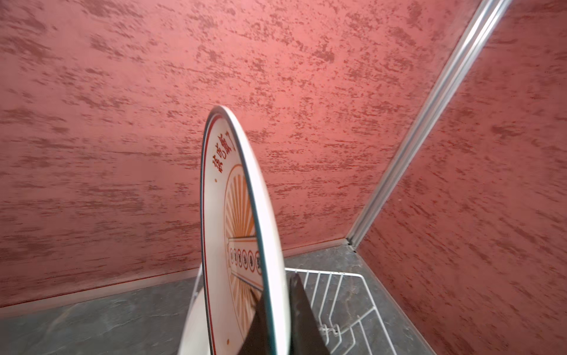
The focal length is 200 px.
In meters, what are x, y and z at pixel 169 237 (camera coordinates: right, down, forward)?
(-0.224, 0.110, 0.391)

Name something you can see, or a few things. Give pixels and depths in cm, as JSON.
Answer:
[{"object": "orange sunburst plate", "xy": [242, 215], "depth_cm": 14.4}]

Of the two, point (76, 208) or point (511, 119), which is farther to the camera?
point (511, 119)

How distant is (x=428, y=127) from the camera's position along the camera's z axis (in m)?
0.52

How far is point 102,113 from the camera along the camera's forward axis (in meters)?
0.24

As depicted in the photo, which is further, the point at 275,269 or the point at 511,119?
the point at 511,119

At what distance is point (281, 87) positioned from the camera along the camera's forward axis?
0.32 meters

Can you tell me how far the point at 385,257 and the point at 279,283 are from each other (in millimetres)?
690

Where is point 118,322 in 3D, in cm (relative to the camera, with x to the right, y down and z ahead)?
(-28.6, 23.5, 34.8)

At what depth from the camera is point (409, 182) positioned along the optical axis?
57.3cm

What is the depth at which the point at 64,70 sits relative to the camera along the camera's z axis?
0.672 ft

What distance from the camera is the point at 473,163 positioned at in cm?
45.3

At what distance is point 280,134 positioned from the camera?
0.36m

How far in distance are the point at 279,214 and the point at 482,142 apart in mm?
473

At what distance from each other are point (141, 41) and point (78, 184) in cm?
20.4

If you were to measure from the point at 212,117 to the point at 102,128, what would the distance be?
0.691 ft

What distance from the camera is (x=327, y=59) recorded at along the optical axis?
1.056 ft

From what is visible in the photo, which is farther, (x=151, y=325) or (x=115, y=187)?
(x=151, y=325)
